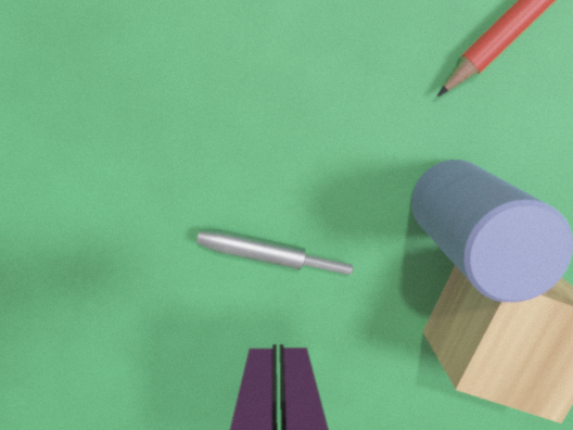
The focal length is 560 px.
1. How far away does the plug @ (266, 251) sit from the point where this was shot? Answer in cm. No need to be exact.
19
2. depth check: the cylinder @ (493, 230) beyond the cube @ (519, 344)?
no
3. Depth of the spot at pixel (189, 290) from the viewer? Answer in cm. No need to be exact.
20
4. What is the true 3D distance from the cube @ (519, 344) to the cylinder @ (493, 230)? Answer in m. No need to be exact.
0.05
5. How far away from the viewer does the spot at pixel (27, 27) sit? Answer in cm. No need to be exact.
17
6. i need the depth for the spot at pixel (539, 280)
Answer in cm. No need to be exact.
14
